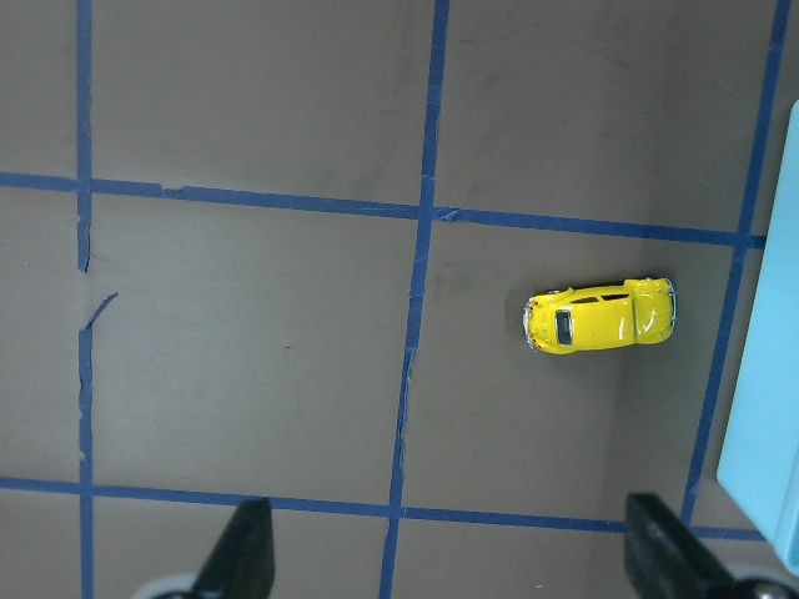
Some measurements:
### How far away along the pointing direction is the yellow beetle car from the gripper fingertips, in centimeters? Leave out the unit.
25.5

### Do we move right or left to line up with the yellow beetle car?
right

